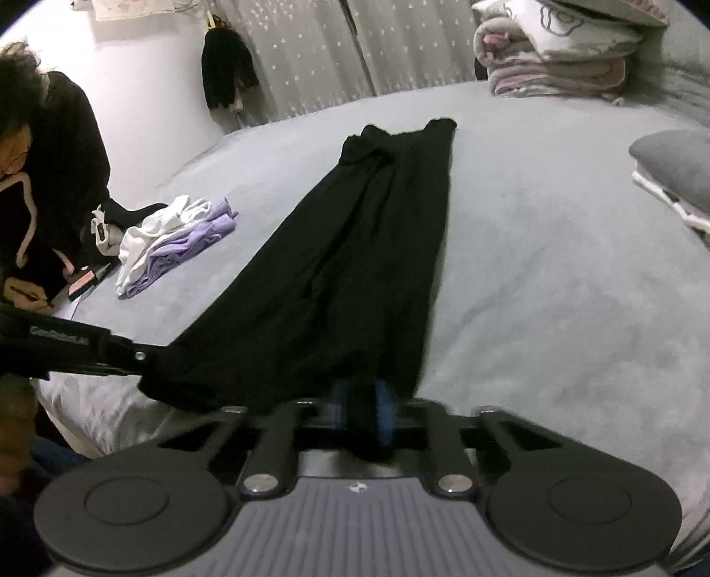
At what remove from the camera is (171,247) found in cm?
38.9

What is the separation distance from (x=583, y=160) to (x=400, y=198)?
0.256 m

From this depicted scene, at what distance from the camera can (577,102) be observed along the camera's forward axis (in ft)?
1.934

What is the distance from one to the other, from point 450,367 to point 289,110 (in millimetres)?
2910

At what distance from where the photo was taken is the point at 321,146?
2.298 ft

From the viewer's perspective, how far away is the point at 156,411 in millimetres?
205

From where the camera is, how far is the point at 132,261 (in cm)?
39.6

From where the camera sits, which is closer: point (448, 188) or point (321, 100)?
point (448, 188)

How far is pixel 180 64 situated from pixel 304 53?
1.029m

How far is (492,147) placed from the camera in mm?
412

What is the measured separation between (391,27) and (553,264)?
8.604 feet

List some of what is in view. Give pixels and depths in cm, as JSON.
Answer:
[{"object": "pale wall", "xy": [147, 80], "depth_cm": 160.8}]

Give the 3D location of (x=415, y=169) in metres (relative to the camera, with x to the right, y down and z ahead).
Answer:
(0.071, -0.171, 0.380)

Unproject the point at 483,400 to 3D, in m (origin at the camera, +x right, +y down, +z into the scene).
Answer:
(0.060, 0.044, 0.147)

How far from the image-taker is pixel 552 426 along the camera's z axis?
0.402ft

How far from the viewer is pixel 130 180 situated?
1.668 m

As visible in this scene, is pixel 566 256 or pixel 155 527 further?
pixel 566 256

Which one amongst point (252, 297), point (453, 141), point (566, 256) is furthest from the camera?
point (453, 141)
